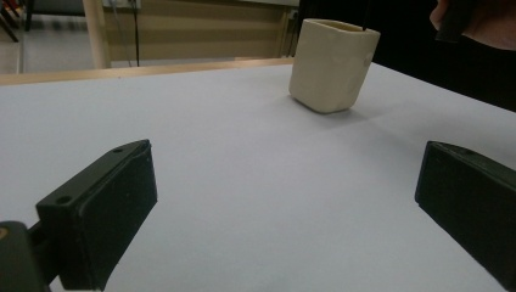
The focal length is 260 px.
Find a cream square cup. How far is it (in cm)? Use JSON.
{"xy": [336, 49], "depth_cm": 30.8}
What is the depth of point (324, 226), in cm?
19.5
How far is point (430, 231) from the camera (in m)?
0.205
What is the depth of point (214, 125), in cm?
29.3
